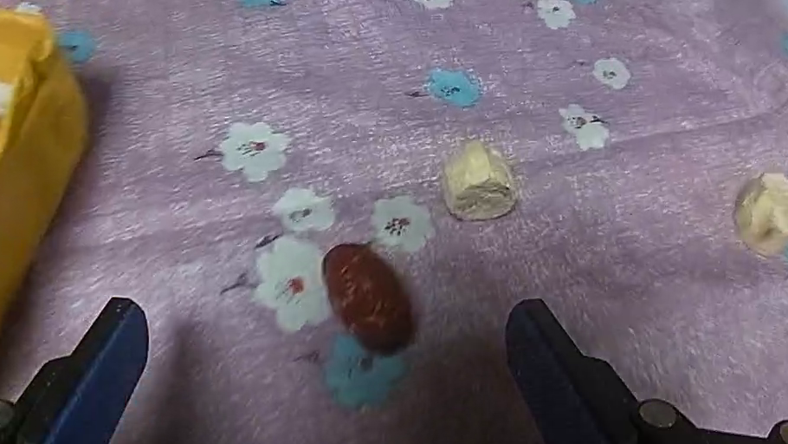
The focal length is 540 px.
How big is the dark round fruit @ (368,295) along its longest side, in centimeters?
Around 3.0 cm.
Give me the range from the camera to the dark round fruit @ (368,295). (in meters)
Around 0.124 m.
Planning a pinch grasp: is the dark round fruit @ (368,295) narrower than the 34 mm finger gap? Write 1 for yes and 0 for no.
1
